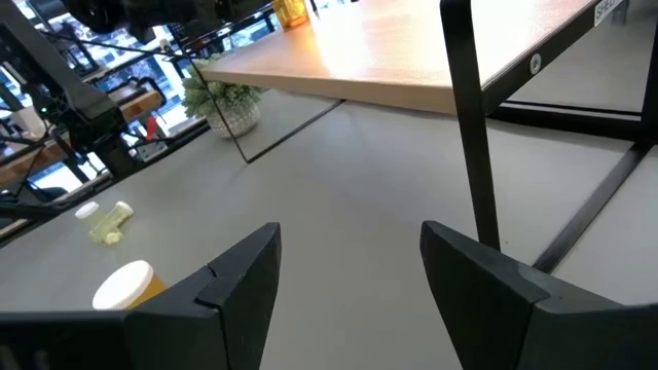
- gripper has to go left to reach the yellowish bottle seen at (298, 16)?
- Yes.
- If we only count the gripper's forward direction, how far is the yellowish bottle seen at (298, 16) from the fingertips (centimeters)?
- 37 centimeters along the approach axis.
